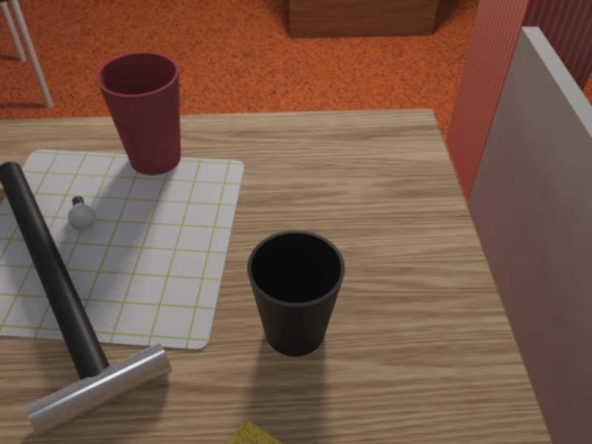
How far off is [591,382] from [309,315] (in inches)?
12.34

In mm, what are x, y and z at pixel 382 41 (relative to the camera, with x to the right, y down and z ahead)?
(382, -801, 2635)

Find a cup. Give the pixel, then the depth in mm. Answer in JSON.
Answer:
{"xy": [146, 112], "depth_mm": 602}

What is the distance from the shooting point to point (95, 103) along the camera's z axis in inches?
90.13

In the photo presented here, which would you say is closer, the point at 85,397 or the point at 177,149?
the point at 85,397

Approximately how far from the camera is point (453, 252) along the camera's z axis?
603 millimetres

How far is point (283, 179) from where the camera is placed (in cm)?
67.5

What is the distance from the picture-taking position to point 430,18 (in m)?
2.605

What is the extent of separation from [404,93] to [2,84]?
62.97 inches

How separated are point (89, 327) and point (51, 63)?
2.273 meters

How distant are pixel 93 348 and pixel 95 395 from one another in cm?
4.2

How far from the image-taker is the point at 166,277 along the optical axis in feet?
1.887

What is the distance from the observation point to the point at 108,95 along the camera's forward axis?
23.34 inches

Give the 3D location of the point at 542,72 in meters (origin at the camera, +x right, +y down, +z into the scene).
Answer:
(0.273, -0.166, 0.658)

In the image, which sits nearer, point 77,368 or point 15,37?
point 77,368

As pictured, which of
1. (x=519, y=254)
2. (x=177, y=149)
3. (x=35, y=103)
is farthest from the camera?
(x=35, y=103)

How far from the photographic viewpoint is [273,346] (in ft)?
1.703

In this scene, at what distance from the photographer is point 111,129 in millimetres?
735
